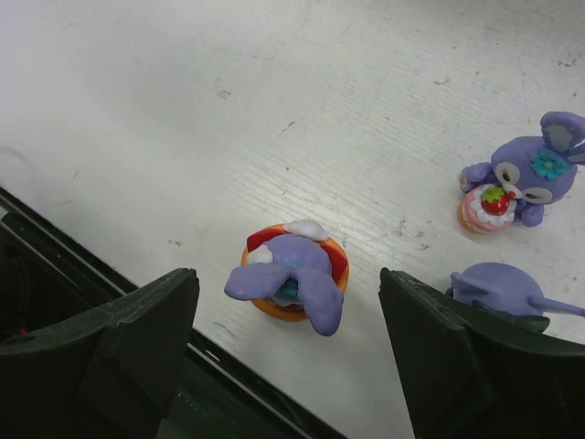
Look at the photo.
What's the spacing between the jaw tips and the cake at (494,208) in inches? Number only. 4.6
